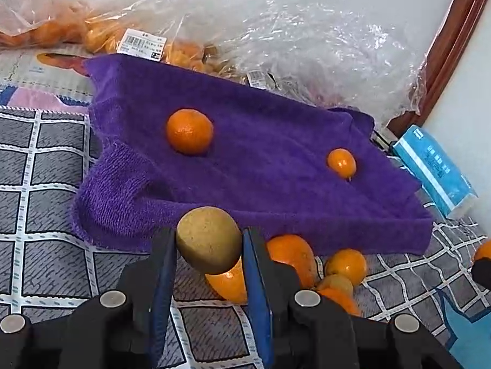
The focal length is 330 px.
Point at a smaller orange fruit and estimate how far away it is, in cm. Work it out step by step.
Location: (187, 128)
Edges: (166, 123), (211, 140)
Apparent size = √((211 − 166)² + (140 − 123)²) = 48 px
Real size ≈ 4.0 cm
Depth = focal length × real size ÷ apparent size = 330 × 4.0 ÷ 48 = 27.5 cm
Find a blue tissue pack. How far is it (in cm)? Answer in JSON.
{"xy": [422, 154], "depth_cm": 44.4}
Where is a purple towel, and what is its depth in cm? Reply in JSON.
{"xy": [263, 169], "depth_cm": 30.9}
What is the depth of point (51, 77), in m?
0.300
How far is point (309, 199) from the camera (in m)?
0.295
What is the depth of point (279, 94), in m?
0.429
